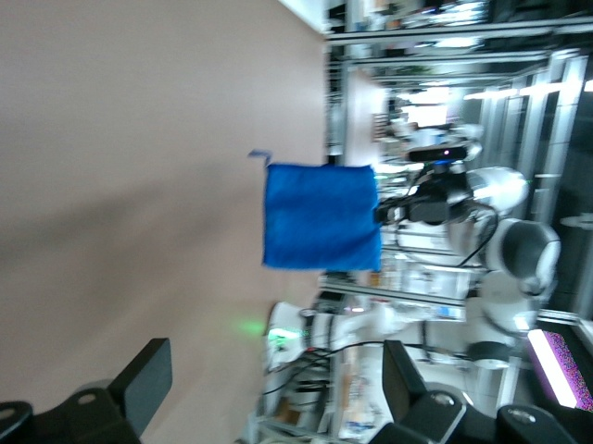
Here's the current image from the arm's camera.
depth to the surface at 38,129 ... 40.1cm
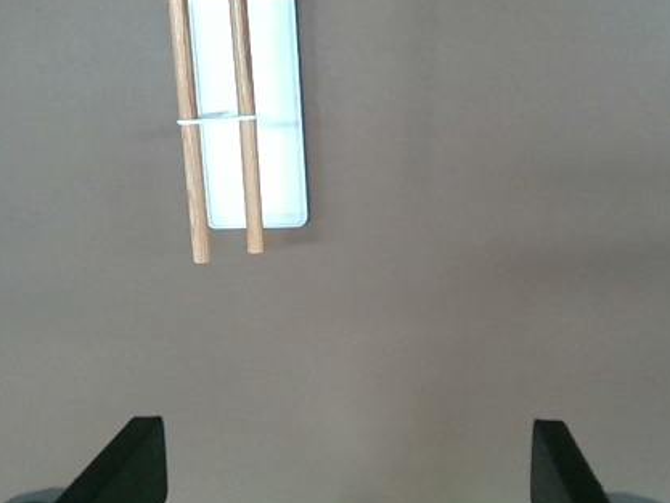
depth to the surface at 643,367 ... 65.6cm
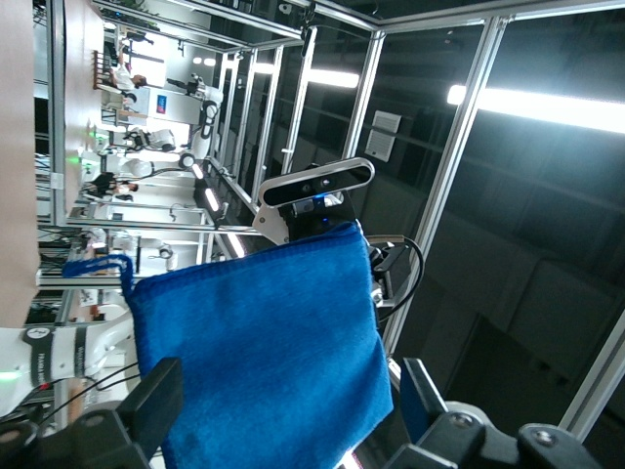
depth to the surface at 604,374 ... 71.1cm
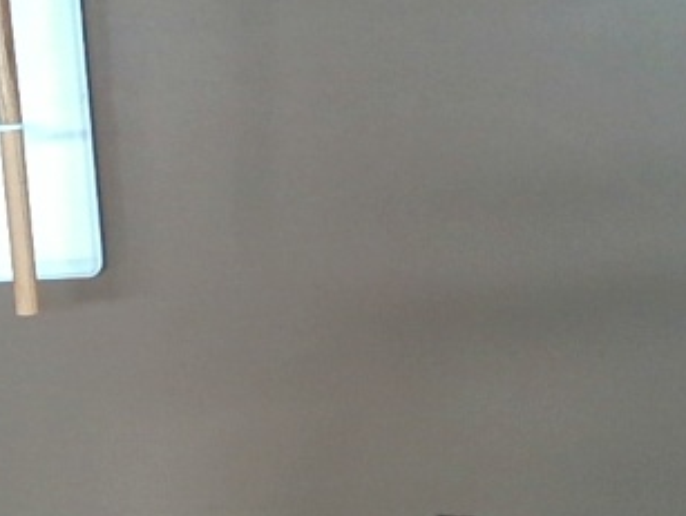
depth to the surface at 421,318 ... 66.3cm
